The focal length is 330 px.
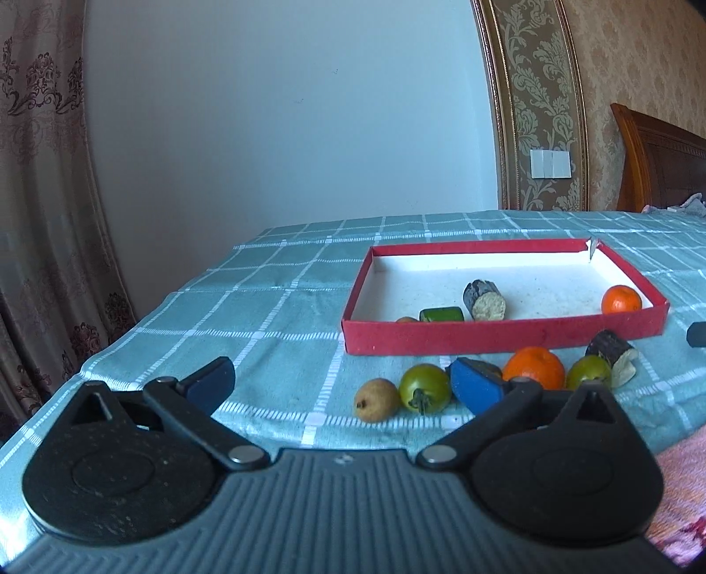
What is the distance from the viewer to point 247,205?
0.916 m

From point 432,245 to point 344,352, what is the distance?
20.2 centimetres

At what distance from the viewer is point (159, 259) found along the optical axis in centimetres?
94.1

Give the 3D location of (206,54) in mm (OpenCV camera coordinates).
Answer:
(-406, -672, 747)

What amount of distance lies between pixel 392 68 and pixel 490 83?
28.6cm

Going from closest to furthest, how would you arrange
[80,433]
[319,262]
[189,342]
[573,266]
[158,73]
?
[80,433], [189,342], [573,266], [319,262], [158,73]

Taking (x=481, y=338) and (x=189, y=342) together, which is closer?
(x=481, y=338)

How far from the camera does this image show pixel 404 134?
86.4 cm

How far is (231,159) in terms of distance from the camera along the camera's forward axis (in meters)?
0.868

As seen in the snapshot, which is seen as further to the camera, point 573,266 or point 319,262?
point 319,262

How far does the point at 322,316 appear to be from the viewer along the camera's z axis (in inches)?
13.76

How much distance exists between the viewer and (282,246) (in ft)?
2.071

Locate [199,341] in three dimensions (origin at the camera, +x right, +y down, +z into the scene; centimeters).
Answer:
(-15.4, 6.6, 32.5)

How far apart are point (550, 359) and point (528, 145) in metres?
0.901

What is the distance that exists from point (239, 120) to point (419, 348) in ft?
2.780

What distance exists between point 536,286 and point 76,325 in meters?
1.077

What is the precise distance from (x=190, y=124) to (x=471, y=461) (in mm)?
1024

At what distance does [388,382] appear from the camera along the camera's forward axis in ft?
0.670

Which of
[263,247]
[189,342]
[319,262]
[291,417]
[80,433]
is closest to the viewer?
[80,433]

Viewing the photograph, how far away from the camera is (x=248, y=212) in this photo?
92.2cm

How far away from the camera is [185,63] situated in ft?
2.456

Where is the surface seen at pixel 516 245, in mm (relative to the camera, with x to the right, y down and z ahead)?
(227, -46, 387)
